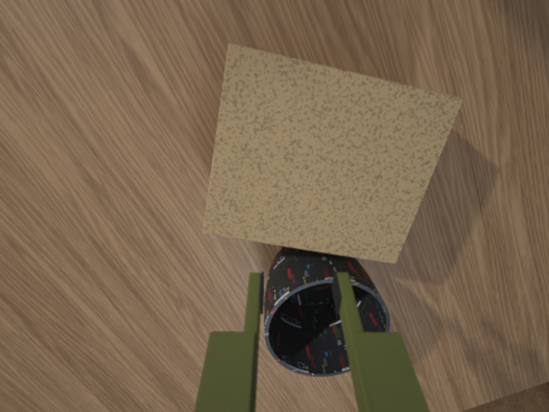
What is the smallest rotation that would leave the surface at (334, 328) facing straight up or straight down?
~85 deg.
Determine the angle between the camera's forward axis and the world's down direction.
~23 deg.
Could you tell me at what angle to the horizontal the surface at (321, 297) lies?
~0 deg.
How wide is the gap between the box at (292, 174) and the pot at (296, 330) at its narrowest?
~1.7 centimetres.
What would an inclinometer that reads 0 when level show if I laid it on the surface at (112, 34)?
~0 deg.
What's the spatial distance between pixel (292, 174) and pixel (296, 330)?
~19.2 centimetres.
